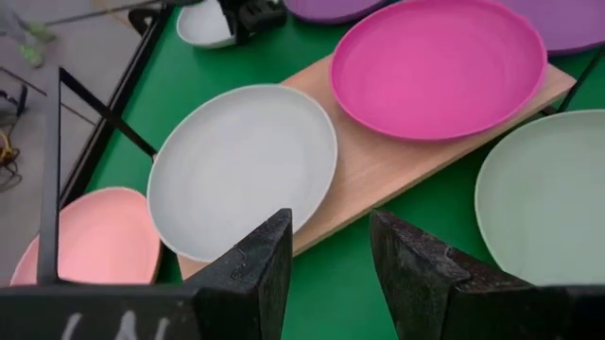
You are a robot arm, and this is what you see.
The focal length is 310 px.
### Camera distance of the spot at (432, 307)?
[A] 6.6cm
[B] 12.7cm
A

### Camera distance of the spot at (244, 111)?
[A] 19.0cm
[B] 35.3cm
B

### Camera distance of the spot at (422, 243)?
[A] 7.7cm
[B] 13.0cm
A

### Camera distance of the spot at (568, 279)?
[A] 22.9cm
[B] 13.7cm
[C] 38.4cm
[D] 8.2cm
A

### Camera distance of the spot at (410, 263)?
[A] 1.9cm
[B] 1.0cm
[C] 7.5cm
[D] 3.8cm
C

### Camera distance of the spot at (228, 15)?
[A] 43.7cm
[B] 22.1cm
A

